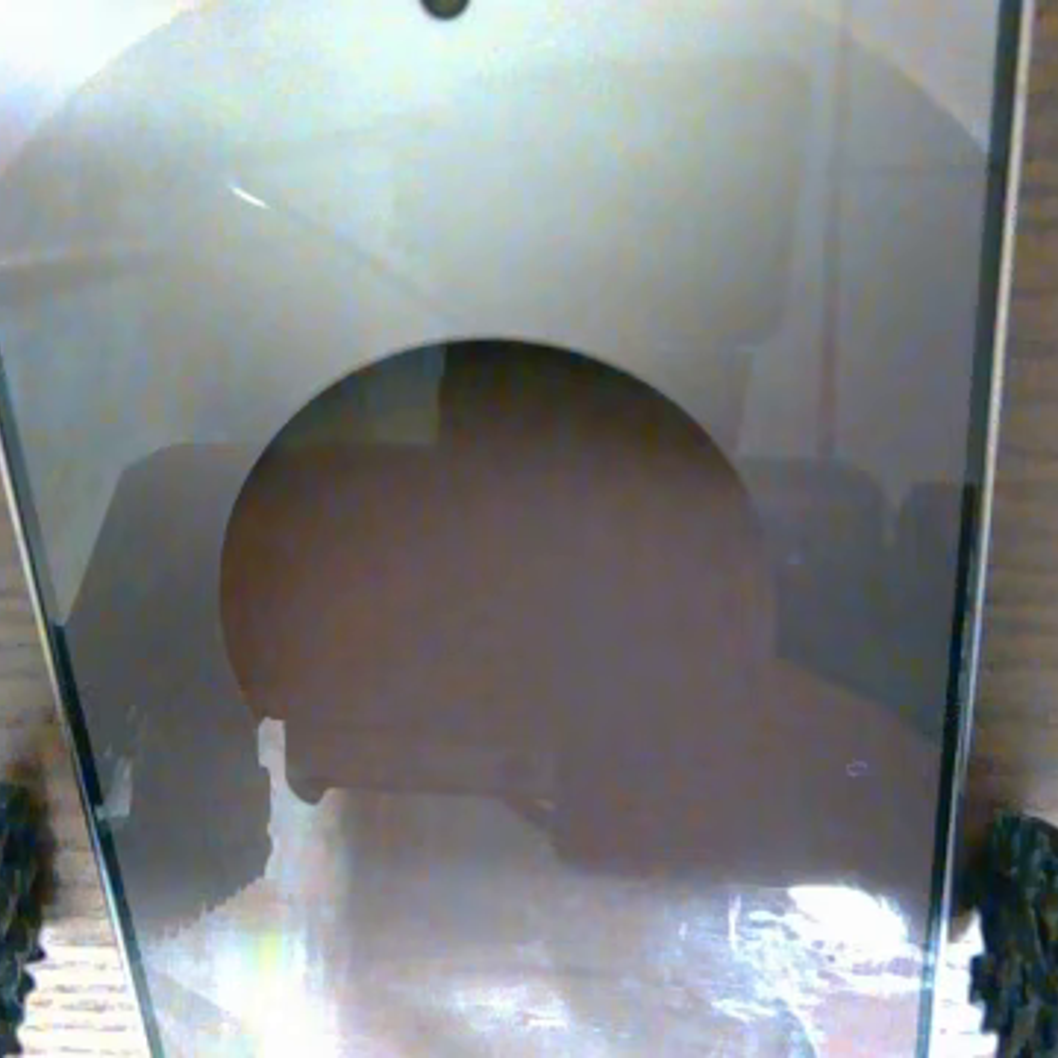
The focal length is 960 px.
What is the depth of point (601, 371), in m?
0.07
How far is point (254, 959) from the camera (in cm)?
9.1
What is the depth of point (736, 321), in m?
0.07
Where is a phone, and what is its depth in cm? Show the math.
Position in the image: (486, 292)
Opposite edges: (19, 527), (985, 527)
Size in the image = 985 - 19 = 966 px
Real size ≈ 7.8 cm
Depth = focal length · real size / size in the image = 960 · 7.8 / 966 = 7.8 cm
